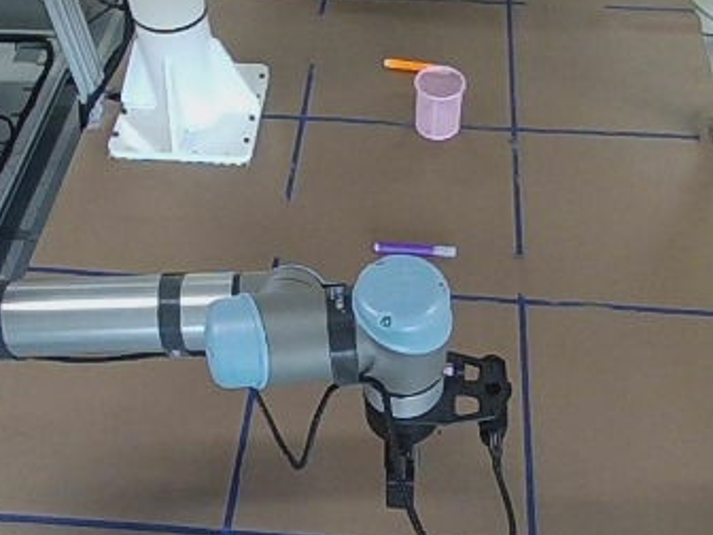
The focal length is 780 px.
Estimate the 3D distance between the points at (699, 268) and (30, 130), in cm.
213.1
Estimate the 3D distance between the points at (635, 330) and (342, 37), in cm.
86.8
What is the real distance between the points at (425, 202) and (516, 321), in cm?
28.2
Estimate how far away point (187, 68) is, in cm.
134.2
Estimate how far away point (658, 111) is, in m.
1.499
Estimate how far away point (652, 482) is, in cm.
106.6
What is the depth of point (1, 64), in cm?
274.3
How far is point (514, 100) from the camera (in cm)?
151.6
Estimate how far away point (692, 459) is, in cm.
108.6
